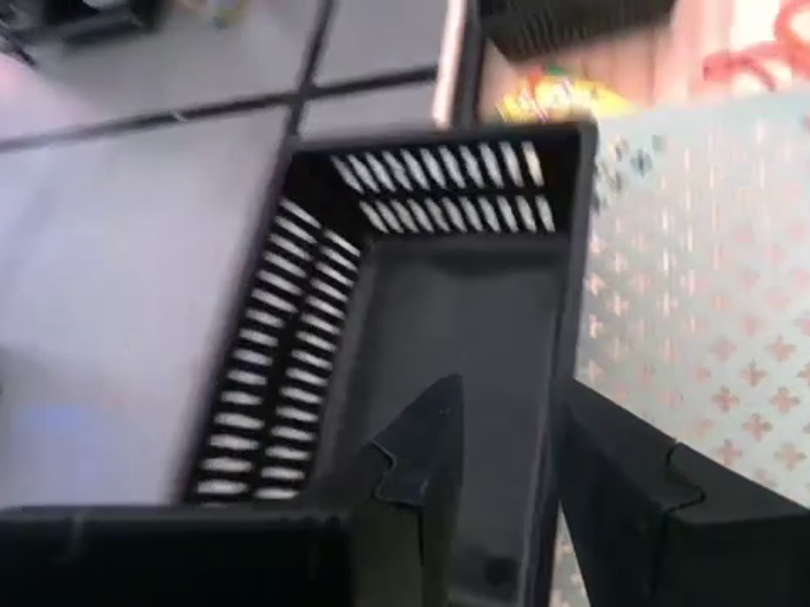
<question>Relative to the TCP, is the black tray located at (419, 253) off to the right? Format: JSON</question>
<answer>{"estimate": false}</answer>
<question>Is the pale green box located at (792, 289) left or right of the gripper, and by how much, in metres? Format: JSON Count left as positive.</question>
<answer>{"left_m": -0.094}</answer>
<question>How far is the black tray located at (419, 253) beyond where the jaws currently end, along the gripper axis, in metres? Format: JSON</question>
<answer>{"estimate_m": 0.121}</answer>
